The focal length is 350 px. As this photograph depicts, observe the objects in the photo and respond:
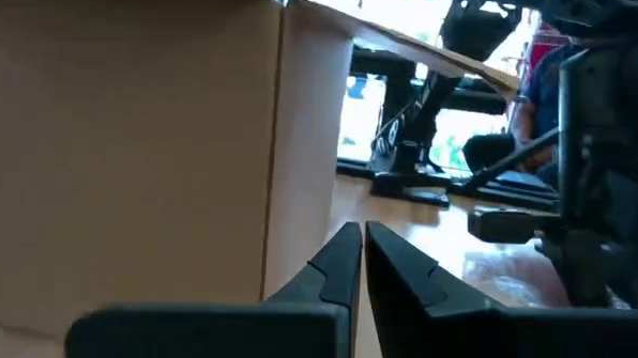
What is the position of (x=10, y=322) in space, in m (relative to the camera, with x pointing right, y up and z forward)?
(-0.235, -0.109, 0.270)

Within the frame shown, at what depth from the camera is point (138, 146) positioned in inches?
7.89

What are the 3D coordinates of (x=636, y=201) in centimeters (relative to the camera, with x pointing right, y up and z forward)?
(21.0, -1.5, 21.9)

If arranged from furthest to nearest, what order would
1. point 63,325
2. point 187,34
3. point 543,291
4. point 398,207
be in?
point 398,207 → point 543,291 → point 63,325 → point 187,34

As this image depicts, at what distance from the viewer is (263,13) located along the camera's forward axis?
166 millimetres

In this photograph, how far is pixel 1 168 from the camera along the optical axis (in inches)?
8.63

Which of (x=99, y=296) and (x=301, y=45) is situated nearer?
(x=301, y=45)

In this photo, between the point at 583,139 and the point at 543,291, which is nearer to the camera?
the point at 583,139

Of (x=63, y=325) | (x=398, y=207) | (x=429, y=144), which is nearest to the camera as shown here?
(x=63, y=325)

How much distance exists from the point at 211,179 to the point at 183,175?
17mm

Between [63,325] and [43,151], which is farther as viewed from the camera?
[63,325]

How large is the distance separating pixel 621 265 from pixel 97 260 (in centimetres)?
35.6

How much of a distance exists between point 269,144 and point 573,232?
22.3cm

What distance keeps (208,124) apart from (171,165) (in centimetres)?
3.4

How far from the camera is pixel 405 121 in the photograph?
682mm

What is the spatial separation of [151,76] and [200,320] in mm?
180

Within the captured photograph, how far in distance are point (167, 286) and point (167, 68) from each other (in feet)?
0.455

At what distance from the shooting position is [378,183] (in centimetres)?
63.9

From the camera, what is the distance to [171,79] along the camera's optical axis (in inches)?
7.25

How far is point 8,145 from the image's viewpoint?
0.213 meters

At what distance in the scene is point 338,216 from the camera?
53.1 cm

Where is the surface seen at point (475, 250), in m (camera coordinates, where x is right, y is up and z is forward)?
(0.214, -0.098, 0.463)

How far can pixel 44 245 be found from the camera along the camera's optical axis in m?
0.236
